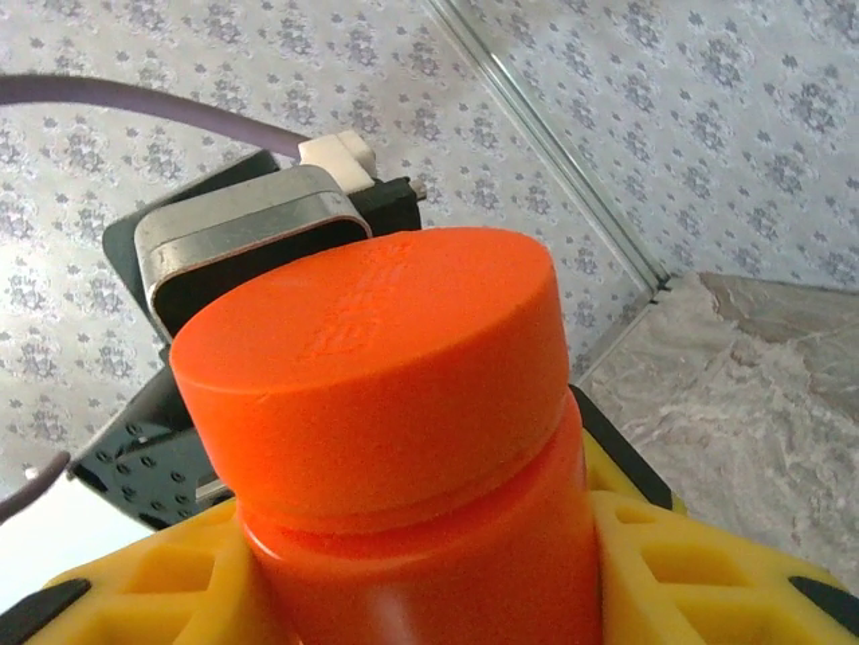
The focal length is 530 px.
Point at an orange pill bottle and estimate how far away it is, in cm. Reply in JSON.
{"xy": [380, 402], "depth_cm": 5.2}
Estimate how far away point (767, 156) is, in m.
0.512
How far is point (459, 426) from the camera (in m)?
0.055
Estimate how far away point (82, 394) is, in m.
0.673
